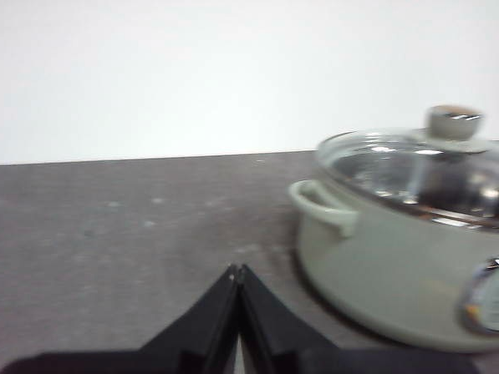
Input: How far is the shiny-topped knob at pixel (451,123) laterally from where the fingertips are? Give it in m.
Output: 0.188 m to the right to line up with the shiny-topped knob at pixel (451,123).
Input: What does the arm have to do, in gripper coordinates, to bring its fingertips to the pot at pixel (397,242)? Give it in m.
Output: The fingertips will meet the pot at pixel (397,242) after a gripper-frame move of 0.124 m to the right, 0.064 m down and 0.163 m forward.
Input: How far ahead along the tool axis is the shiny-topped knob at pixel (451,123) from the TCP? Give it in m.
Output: Looks like 0.236 m.
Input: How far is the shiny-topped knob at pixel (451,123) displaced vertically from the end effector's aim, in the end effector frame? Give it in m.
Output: Roughly 0.017 m up.
